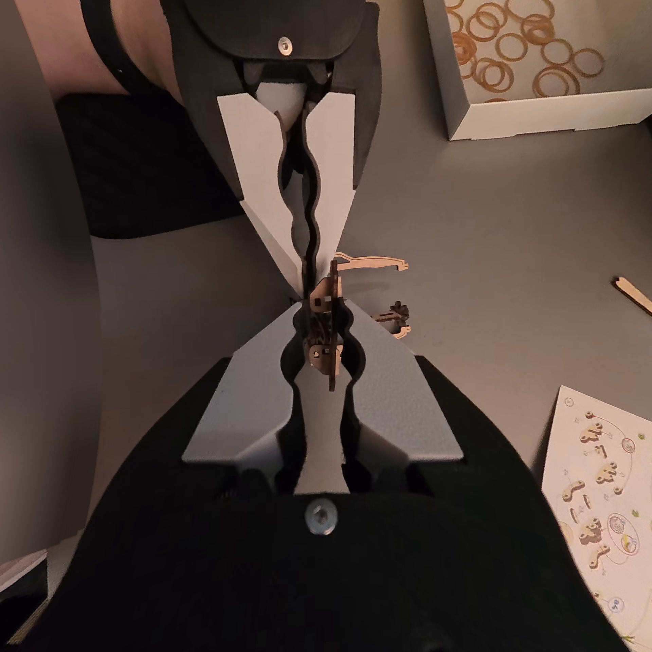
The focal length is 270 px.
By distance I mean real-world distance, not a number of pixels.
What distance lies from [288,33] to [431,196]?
0.154 meters

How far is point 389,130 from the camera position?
233 millimetres

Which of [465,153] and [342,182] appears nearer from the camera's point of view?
[342,182]

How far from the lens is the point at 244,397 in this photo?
0.260 feet

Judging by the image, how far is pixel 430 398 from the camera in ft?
0.260

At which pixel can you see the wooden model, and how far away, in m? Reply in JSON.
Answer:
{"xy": [324, 352], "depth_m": 0.158}

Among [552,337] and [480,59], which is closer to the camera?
[552,337]

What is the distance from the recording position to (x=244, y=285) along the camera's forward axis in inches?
8.43

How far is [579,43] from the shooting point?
0.246 meters

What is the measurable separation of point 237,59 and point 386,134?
0.158 m

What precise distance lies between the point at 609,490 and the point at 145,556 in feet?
0.932

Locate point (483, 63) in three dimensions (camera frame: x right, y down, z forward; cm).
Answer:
(13.9, -23.2, 24.2)

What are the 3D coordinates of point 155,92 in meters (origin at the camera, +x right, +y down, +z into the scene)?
(-0.129, -0.177, 0.207)

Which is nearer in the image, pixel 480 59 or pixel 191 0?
pixel 191 0

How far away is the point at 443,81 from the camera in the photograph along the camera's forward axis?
0.231 meters

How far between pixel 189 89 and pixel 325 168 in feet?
0.211

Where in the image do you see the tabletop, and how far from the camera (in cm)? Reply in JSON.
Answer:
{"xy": [494, 229], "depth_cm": 22.4}

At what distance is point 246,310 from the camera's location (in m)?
0.212

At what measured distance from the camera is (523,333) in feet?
0.699
